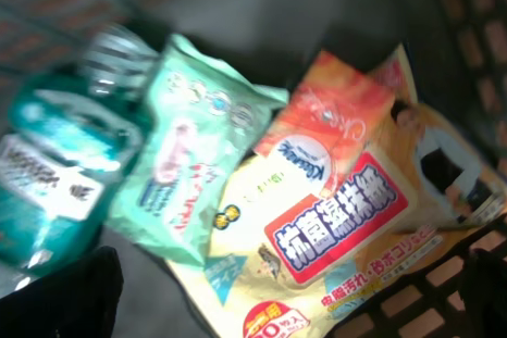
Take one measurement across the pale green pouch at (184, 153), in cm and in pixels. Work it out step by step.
Physical size ~ 12.2 cm
Endpoints: (138, 244), (230, 67)
Size in pixels = sqrt((230 - 138)**2 + (244 - 67)**2) = 199 px
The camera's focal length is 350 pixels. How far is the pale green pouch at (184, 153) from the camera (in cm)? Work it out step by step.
Distance from the camera = focal length * physical size / size in pixels = 350 * 12.2 / 199 = 21.5 cm
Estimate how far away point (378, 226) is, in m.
0.21
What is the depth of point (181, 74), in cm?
20.6
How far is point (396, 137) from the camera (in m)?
0.22
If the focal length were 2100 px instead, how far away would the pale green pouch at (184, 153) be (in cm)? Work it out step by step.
Distance from the camera = focal length * physical size / size in pixels = 2100 * 12.2 / 199 = 128.7 cm
